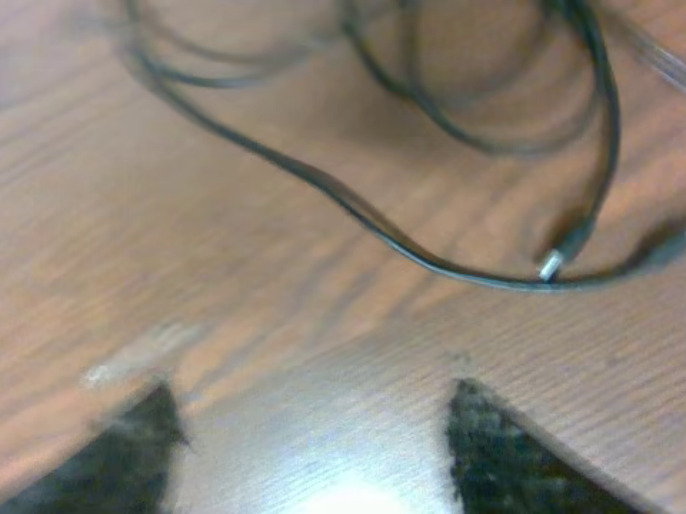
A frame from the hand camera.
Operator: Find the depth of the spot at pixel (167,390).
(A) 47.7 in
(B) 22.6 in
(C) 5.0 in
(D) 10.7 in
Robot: (D)
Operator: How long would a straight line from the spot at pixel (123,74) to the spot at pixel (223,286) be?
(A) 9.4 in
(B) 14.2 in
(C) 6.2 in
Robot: (C)
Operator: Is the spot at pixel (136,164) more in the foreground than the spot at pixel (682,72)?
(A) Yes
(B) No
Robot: (B)
